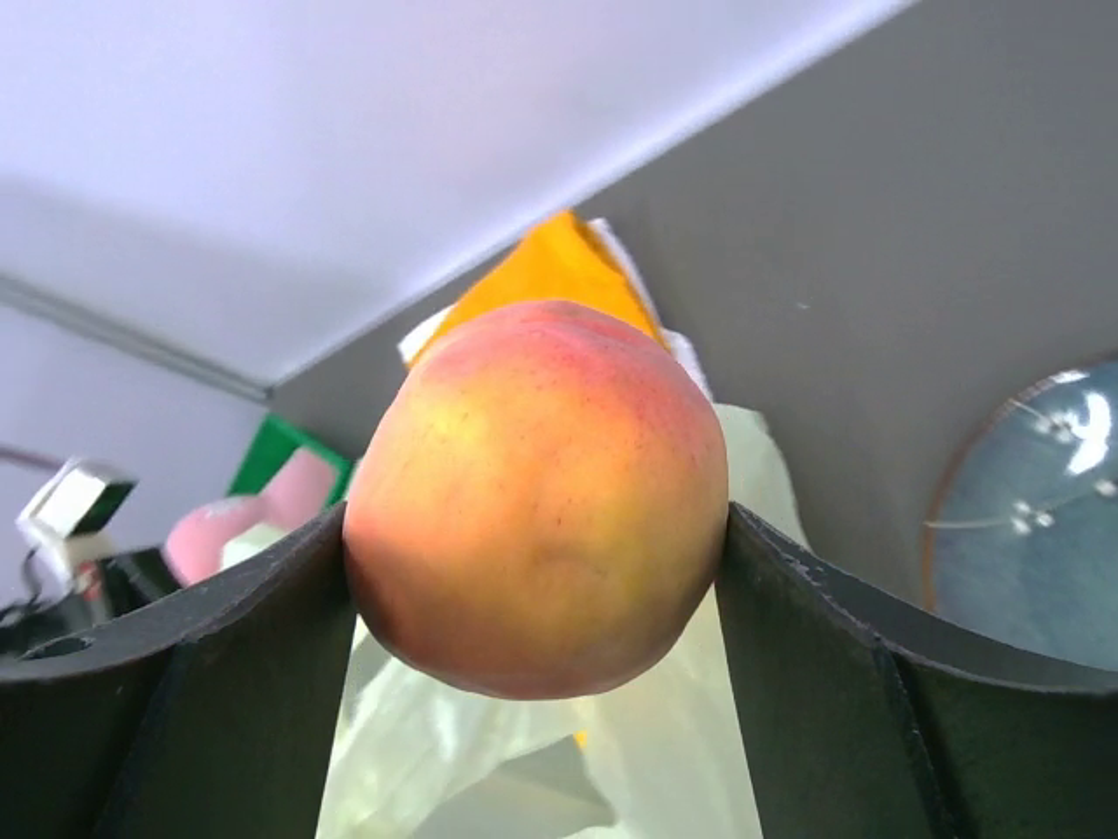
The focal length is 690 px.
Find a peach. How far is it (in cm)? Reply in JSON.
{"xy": [537, 507], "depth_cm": 10.7}
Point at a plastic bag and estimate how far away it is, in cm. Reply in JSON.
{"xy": [416, 741], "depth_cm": 21.6}
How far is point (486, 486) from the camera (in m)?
0.108
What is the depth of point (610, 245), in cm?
62.0
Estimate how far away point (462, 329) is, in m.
0.132
